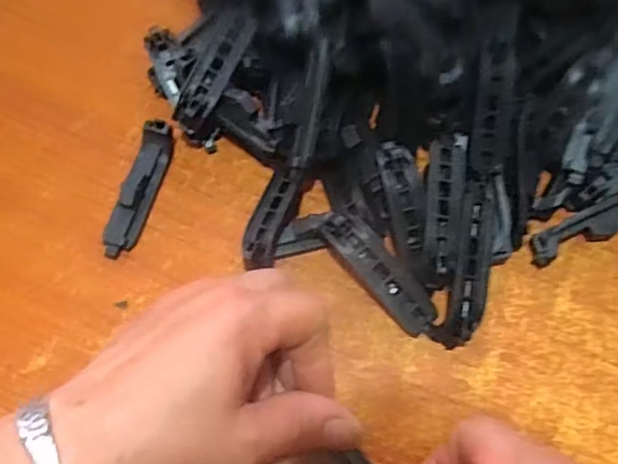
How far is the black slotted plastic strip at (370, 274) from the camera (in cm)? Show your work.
Endpoints: (328, 215), (429, 325)
True size: about 7.3 cm
Apparent size = sqrt((429 - 328)^2 + (325 - 215)^2) = 149 px
Focal length: about 630 px
Depth = focal length * true size / apparent size = 630 * 7.3 / 149 = 30.9 cm
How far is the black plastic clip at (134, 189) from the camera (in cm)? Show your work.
Endpoints: (165, 122), (113, 259)
True size: about 7.7 cm
Apparent size = sqrt((165 - 113)^2 + (259 - 122)^2) = 147 px
Depth = focal length * true size / apparent size = 630 * 7.7 / 147 = 33.0 cm
